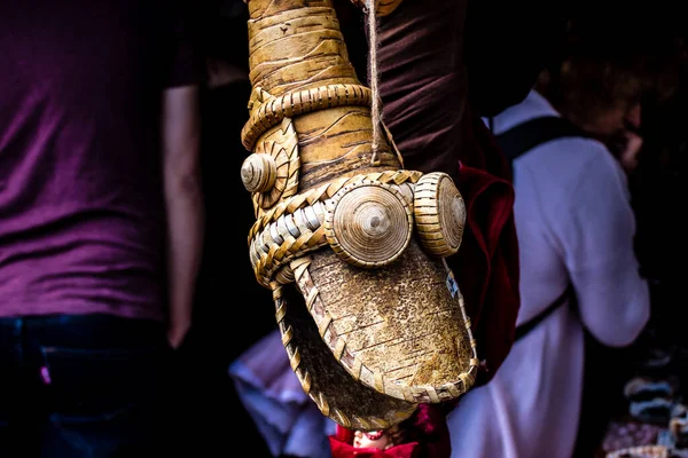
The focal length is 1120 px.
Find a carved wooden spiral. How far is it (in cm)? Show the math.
Location: (368, 224)
Edges: (325, 228), (412, 220)
Size in pixels = sqrt((412 - 325)^2 + (228 - 220)^2) = 87 px
Physical size: about 5.2 cm
Distance from the camera = focal length * physical size / size in pixels = 1120 * 5.2 / 87 = 66.9 cm
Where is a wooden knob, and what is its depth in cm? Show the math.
Location: (439, 214)
Edges: (434, 172), (444, 257)
Size in pixels = sqrt((444 - 434)^2 + (257 - 172)^2) = 86 px
Physical size: about 5.3 cm
Distance from the camera = focal length * physical size / size in pixels = 1120 * 5.3 / 86 = 69.0 cm
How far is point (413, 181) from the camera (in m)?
0.699
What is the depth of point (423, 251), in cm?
69.9
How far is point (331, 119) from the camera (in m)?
0.712
